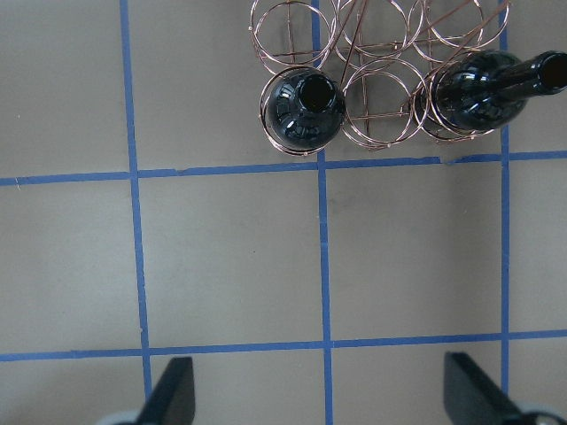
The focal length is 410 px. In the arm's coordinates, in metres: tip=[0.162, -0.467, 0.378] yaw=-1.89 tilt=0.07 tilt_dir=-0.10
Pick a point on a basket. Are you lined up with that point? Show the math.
Basket: at (371, 97)
Going straight down, the gripper lands at: (300, 250)
Error right in the picture: about 0.093 m
Error up in the picture: about 0.195 m
Picture right, in the arm's axes = (cos(yaw), sin(yaw)) = (cos(-1.89), sin(-1.89)) = (-0.314, -0.949)
Picture up, in the arm's axes = (-sin(yaw), cos(yaw)) = (0.949, -0.314)
Move = error right * picture right + error up * picture up = 0.093 * (-0.314, -0.949) + 0.195 * (0.949, -0.314) = (0.156, -0.149) m
Goal = tip + move = (0.162, -0.467) + (0.156, -0.149) = (0.318, -0.616) m
Distance to move = sqrt(0.156^2 + (-0.149)^2) = 0.216 m
Lined up (within 0.02 m)? 0.216 >= 0.02, so no
